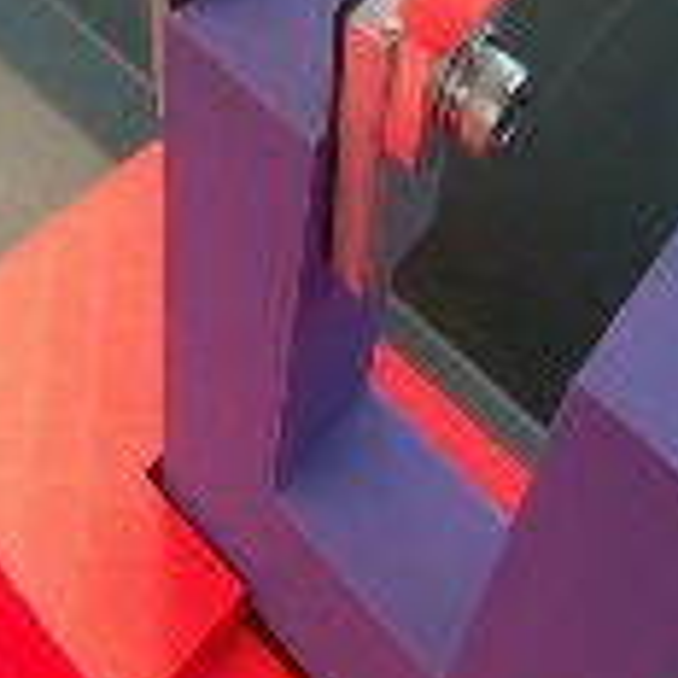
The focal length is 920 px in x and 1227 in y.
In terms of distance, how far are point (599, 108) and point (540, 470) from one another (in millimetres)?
164

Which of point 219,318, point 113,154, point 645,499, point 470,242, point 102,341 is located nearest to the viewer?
point 645,499

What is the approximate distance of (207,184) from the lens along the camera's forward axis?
0.146 meters

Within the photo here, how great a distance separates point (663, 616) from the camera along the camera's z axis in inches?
4.68

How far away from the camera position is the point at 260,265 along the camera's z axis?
14.7 centimetres

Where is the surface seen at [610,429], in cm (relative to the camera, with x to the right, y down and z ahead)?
(3.2, 0.8, 11.1)

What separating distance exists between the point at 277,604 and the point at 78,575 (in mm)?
42

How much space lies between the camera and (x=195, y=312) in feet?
0.543

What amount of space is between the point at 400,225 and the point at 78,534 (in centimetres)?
9.5

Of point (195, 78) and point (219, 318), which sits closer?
point (195, 78)

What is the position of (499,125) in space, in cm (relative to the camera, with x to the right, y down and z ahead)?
(2.0, -2.0, 11.6)

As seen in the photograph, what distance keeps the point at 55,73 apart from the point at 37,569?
20.9cm

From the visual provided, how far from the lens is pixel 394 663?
0.172 meters

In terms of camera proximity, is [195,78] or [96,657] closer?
[195,78]

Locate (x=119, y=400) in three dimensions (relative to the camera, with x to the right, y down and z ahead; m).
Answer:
(-0.052, 0.011, 0.213)

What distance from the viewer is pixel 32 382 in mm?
211

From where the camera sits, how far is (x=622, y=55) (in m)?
0.260

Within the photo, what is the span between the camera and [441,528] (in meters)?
0.180

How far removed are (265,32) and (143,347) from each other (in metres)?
0.101

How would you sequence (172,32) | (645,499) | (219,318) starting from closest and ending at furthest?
(645,499) → (172,32) → (219,318)

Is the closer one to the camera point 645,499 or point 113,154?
point 645,499

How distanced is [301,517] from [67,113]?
0.695ft

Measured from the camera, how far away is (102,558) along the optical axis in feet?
0.625
